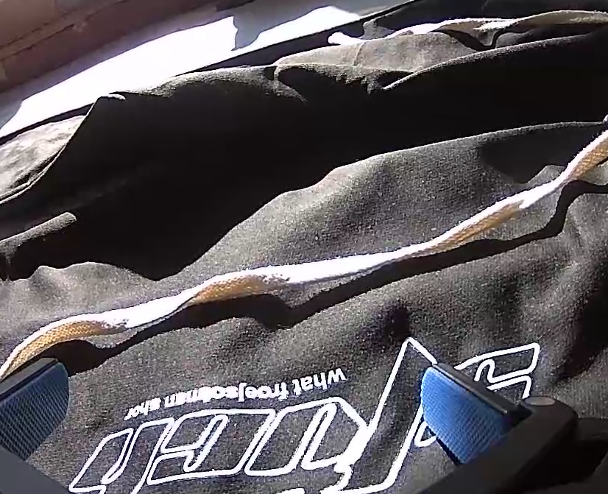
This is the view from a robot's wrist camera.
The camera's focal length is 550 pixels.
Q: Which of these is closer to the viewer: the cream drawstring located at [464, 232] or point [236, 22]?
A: The cream drawstring located at [464, 232].
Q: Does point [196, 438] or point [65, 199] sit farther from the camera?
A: Point [65, 199].
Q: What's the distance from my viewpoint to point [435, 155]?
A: 0.224 meters.
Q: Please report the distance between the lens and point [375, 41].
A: 0.373 meters.
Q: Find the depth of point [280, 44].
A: 0.466 meters.
